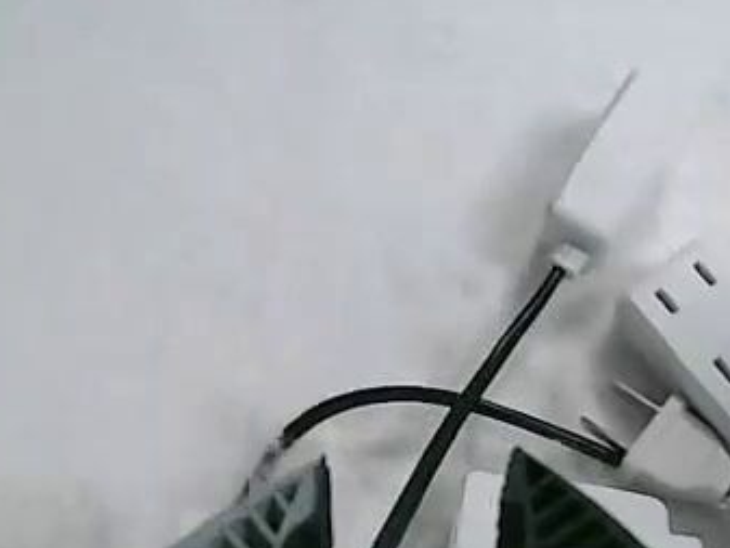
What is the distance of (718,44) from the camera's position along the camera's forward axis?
250 millimetres

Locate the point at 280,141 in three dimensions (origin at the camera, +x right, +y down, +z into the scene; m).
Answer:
(-0.022, -0.034, 0.257)

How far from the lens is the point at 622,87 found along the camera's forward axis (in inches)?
9.72

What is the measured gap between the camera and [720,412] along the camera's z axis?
0.698 feet

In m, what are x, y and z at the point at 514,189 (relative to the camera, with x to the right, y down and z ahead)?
(0.037, -0.021, 0.246)

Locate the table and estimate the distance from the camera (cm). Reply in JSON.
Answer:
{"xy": [22, 109], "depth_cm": 26.9}

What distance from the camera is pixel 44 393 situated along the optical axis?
0.246 metres

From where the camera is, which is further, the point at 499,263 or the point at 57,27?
the point at 57,27

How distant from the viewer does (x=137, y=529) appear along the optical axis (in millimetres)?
233

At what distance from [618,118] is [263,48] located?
9.5cm

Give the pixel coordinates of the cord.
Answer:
(434, 458)

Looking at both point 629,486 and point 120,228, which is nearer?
point 629,486

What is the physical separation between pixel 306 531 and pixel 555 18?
17.9cm

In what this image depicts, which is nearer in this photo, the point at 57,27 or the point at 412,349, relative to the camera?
the point at 412,349

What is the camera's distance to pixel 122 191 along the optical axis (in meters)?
0.259

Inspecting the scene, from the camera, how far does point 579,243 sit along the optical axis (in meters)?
0.238

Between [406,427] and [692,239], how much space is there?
0.269ft

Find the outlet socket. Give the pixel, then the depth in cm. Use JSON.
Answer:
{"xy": [724, 349], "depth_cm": 21.5}

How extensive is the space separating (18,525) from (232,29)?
0.455 ft

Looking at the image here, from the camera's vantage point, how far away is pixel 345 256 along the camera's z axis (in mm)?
246
